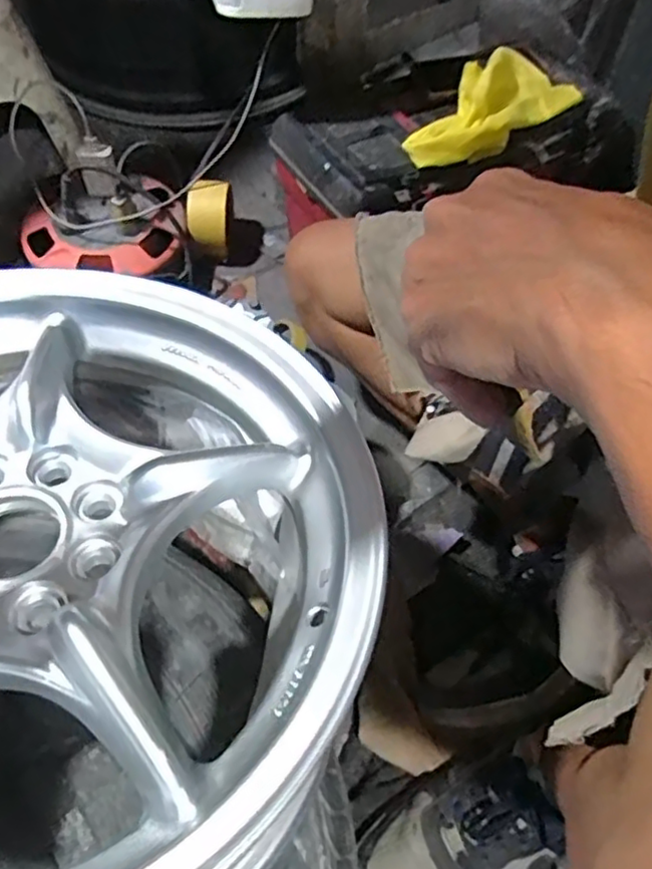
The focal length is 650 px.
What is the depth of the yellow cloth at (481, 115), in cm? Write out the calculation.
Edge pixels: (407, 156), (542, 70)
Real size ≈ 18.5 cm
Size in pixels = √((542 − 407)² + (156 − 70)²) = 160 px
Distance = focal length × real size / size in pixels = 650 × 18.5 / 160 = 75.2 cm
